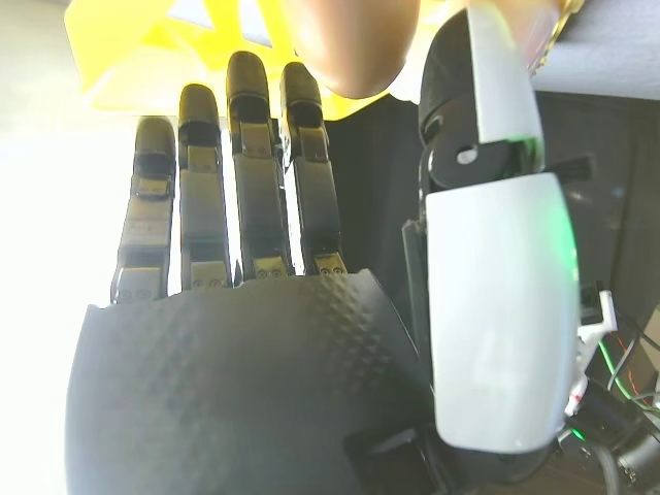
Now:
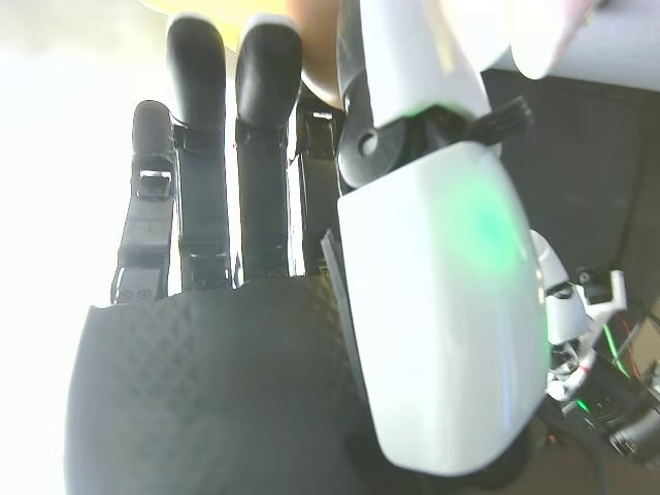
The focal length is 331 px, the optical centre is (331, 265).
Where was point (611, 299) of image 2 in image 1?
[601, 320]
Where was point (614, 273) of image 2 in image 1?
[602, 294]
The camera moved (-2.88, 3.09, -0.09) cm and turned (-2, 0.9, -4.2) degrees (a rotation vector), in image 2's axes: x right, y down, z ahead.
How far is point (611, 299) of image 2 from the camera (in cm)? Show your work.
Match in image 1: (601, 320)
Lens distortion: too large to triangulate
Depth ~ 36.1 cm
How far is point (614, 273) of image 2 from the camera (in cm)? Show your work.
Match in image 1: (602, 294)
Lens distortion: too large to triangulate
Depth ~ 36.4 cm
